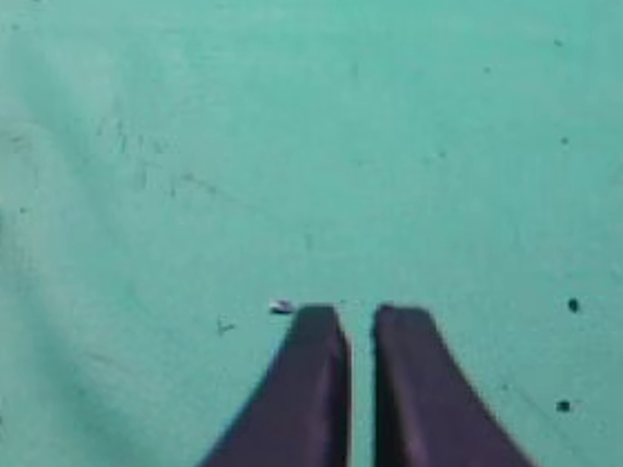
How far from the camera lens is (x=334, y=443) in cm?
9.2

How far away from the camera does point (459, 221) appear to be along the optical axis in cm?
28.6

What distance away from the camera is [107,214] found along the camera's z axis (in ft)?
0.96

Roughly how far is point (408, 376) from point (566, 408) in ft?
0.52

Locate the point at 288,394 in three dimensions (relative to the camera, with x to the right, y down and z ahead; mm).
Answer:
(-2, 14, 97)

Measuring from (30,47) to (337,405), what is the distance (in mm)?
271

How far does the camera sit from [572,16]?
0.34 meters

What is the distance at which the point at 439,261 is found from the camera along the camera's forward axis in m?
0.28

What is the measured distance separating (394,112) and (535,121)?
41 millimetres

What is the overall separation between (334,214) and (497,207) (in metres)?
0.04

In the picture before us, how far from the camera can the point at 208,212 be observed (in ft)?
0.96

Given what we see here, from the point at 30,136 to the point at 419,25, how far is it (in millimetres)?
124

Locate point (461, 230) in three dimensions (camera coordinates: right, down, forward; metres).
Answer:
(0.039, -0.001, 0.284)

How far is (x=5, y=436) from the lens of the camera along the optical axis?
9.80 inches

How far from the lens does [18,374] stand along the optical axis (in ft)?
0.85

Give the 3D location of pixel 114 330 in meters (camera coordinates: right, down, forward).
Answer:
(-0.046, 0.022, 0.267)

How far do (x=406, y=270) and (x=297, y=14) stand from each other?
0.11 meters

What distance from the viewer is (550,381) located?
0.827 ft
